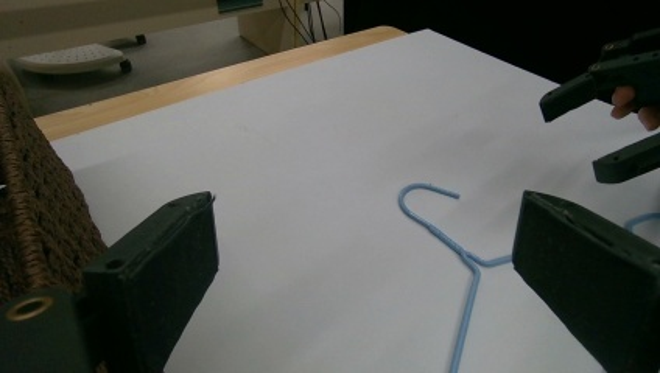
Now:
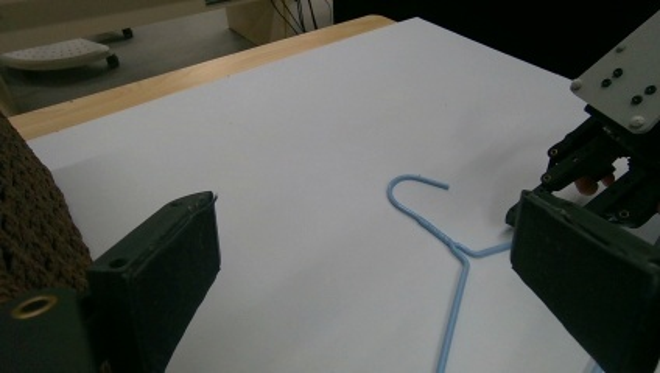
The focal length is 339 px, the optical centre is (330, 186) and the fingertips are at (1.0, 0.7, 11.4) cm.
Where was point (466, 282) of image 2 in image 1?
[477, 290]
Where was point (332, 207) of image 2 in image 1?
[343, 214]
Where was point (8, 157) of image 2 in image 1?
[39, 157]
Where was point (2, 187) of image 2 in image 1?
[36, 185]
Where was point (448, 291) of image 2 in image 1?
[459, 299]
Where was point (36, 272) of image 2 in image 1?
[69, 267]
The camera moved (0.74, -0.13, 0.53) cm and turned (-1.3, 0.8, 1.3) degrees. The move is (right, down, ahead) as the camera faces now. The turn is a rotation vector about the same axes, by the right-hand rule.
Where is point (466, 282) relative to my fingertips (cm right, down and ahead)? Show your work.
In image 1: (477, 290)
Lens distortion: small
With the camera's turn undone = (477, 290) rotated by (1.3, -0.8, -1.3) degrees = (473, 278)
Shift in x = 473 - 466 = 7 px, too small to triangulate
Depth ≈ 25.3 cm
Right of the camera = (x - centre x) * depth / focal length = (466 - 330) * 25.3 / 339 = 10.1 cm
Down from the camera = (y - centre y) * depth / focal length = (282 - 186) * 25.3 / 339 = 7.2 cm
Offset = (right, down, depth) - fingertips = (10.1, 7.2, 25.3) - (1.0, 0.7, 11.4) = (9.1, 6.5, 13.9) cm
Between the fingers? no
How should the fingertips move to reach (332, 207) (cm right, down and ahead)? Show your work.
In image 1: (343, 214)
Lens distortion: small
With the camera's turn undone = (343, 214) rotated by (1.3, -0.8, -1.3) degrees = (339, 206)
Shift in x = 339 - 332 = 7 px, too small to triangulate
Depth ≈ 29.8 cm
Right of the camera = (x - centre x) * depth / focal length = (332 - 330) * 29.8 / 339 = 0.2 cm
Down from the camera = (y - centre y) * depth / focal length = (207 - 186) * 29.8 / 339 = 1.8 cm
Offset = (right, down, depth) - fingertips = (0.2, 1.8, 29.8) - (1.0, 0.7, 11.4) = (-0.8, 1.1, 18.4) cm
Between the fingers? no
